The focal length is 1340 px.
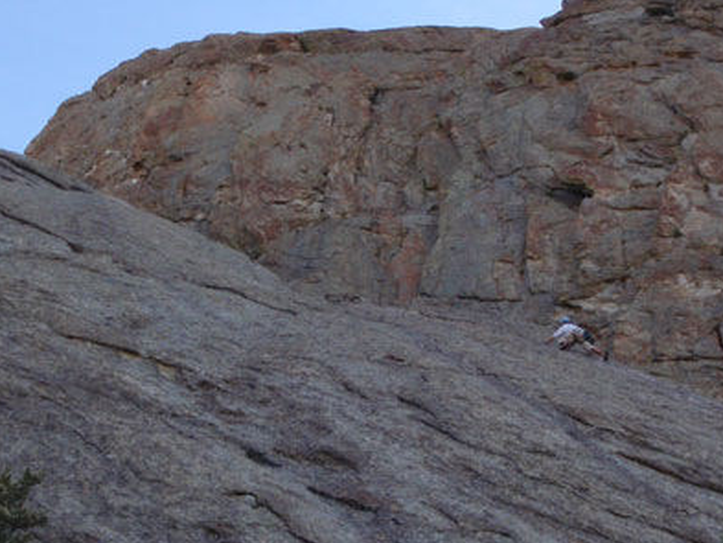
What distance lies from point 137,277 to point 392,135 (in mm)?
17694

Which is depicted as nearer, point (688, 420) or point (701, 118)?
point (688, 420)

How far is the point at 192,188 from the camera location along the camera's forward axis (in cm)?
4336

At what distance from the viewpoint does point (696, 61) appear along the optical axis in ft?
131

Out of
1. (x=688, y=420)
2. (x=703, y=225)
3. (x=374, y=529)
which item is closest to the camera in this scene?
(x=374, y=529)

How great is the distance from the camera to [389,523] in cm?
1879

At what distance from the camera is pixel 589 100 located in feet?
130

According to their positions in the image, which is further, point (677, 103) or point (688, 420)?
point (677, 103)

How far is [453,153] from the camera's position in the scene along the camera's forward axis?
135ft

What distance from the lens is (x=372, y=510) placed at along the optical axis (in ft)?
62.8

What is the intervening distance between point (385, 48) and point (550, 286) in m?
15.5

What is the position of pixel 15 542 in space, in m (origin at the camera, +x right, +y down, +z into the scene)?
(-3.63, 2.83, 13.87)

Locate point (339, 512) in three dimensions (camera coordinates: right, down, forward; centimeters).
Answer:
(-32, 347, 1906)

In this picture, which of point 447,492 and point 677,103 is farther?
point 677,103

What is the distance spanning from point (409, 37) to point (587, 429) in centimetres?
2779

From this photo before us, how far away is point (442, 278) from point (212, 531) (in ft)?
62.8

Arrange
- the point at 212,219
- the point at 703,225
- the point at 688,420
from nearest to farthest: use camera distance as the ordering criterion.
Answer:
1. the point at 688,420
2. the point at 703,225
3. the point at 212,219

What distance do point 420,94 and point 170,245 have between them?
53.9 feet

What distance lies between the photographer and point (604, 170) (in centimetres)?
3760

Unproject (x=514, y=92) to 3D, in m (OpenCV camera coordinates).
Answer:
(4.74, -5.52, 41.95)

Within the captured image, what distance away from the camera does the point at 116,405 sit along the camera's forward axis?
21050 millimetres

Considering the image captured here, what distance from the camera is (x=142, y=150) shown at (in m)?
46.1

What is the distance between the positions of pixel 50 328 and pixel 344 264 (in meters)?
16.4
